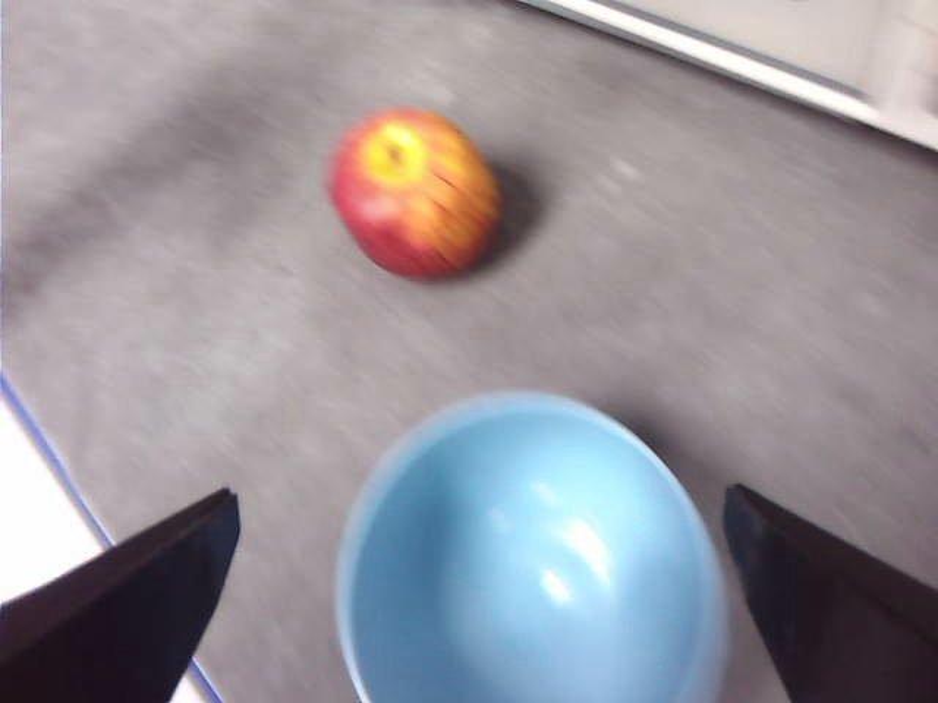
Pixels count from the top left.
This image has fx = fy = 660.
Determine whether the apple is wider than 4 centimeters.
yep

The empty bowl at pixel (531, 558) and the apple at pixel (415, 192): distance? No need to be exact.
That's roughly 16 centimeters.

Find the distance between the empty bowl and the camera. No need to be exact.
I'd say 26 centimeters.

How far does the apple lie from the point of view of this shot? No need to be exact.
29 centimeters, roughly.

